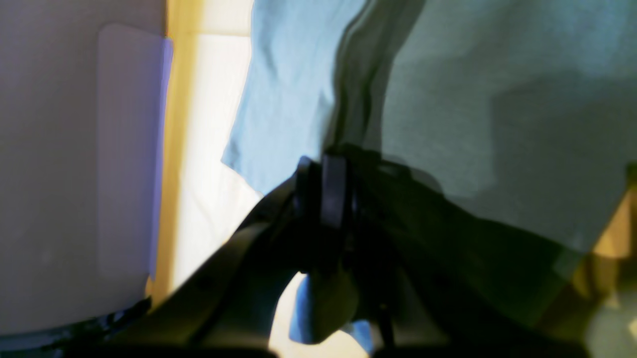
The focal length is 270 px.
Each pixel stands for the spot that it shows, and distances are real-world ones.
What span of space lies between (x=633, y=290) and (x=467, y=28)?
0.375 ft

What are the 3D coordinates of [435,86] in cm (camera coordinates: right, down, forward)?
(5.2, -4.5, 12.6)

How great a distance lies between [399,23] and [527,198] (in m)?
0.101

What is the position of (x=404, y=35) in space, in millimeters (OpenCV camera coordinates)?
(41, -74, 135)

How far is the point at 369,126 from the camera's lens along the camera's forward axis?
138 mm

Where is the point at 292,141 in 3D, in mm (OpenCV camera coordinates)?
(-24, -31, 211)

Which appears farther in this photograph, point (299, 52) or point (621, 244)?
point (299, 52)

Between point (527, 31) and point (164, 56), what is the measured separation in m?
0.450

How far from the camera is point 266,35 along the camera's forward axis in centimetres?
21.6

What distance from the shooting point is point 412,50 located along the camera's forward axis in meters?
0.133

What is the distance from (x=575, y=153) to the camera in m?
0.095

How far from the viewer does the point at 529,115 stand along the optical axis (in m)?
0.103

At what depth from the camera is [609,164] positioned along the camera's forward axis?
0.294 feet

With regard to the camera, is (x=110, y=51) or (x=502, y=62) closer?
(x=502, y=62)

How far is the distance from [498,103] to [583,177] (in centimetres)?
4.0

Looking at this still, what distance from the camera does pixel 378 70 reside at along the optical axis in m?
0.145

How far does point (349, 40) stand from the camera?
14.9cm

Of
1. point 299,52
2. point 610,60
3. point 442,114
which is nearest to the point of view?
point 610,60

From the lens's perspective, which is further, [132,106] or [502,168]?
[132,106]

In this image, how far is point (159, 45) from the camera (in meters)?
0.390

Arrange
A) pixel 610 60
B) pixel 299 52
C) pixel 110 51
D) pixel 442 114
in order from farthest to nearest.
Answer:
1. pixel 110 51
2. pixel 299 52
3. pixel 442 114
4. pixel 610 60

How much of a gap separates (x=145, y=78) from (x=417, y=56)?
0.412 meters
